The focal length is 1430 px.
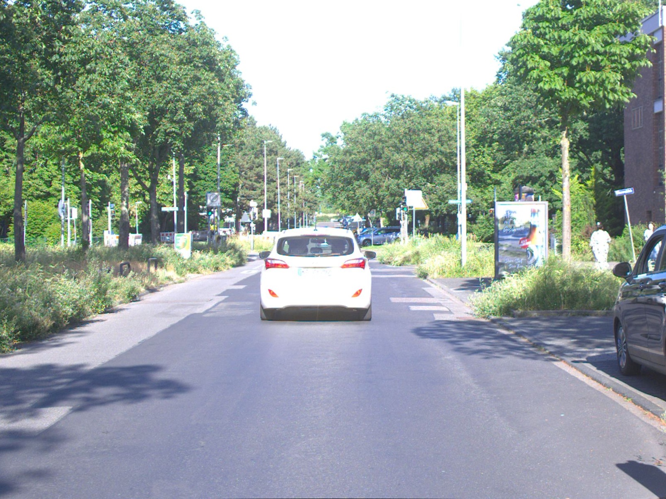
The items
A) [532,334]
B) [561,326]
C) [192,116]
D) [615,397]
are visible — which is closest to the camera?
[615,397]

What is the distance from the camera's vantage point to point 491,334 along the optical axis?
2055 cm

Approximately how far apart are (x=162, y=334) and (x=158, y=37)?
28.8 m

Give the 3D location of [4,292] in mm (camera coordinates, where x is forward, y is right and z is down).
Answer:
(18369, -4232, 549)

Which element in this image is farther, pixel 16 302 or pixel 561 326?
pixel 561 326

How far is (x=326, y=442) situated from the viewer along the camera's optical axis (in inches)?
401

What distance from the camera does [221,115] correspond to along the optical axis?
1958 inches

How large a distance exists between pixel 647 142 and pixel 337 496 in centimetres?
5812

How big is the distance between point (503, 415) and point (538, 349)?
6.68 m

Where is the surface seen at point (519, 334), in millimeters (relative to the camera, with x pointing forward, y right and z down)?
(20886, 2725, 1236)

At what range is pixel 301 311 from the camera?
2262 centimetres

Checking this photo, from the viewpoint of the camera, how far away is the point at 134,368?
1554cm

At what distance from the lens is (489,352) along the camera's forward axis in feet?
57.3

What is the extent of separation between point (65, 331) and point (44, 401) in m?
9.40

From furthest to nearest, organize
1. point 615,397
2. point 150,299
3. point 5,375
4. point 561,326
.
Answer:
point 150,299, point 561,326, point 5,375, point 615,397

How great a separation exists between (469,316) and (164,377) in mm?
11382

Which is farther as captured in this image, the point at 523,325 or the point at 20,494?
the point at 523,325

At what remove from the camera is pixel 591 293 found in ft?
76.1

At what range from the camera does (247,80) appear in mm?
58715

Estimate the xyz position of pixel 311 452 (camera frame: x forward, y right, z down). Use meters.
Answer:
(9.68, -0.14, 1.37)

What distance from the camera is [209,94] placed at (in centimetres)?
4832

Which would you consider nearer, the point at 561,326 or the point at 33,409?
the point at 33,409

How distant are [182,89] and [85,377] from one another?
34088 millimetres
